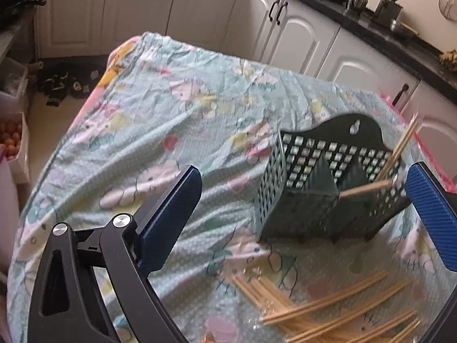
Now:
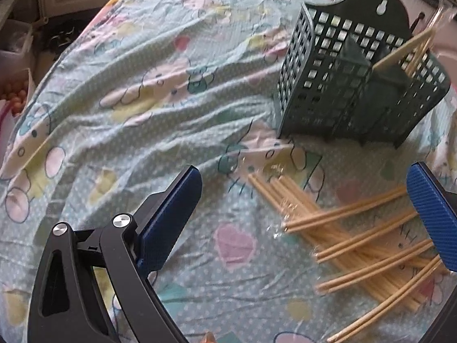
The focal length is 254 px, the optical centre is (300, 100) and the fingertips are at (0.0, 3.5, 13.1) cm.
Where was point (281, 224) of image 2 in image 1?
[259, 318]
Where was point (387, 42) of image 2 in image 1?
[360, 154]
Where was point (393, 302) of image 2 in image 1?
out of view
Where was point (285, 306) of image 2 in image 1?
out of view
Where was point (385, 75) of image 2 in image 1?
[352, 198]
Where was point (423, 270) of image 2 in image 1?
out of view
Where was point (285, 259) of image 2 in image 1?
[263, 342]
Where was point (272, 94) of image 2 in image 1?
[253, 198]
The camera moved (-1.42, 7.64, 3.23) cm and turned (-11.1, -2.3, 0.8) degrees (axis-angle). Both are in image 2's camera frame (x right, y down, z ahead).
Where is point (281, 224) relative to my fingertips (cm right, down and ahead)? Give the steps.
Match in image 1: (259, 318)
Lens distortion: too large to triangulate
Depth by eye ≈ 19.2 cm
Right of the camera ≈ -1.6 cm
Down from the camera ≈ 10.3 cm
Offset = (right, down, depth) - fingertips = (-1.6, 10.3, 19.2) - (0.0, 3.5, 13.1) = (-1.6, 6.8, 6.1) cm
Between the fingers? no
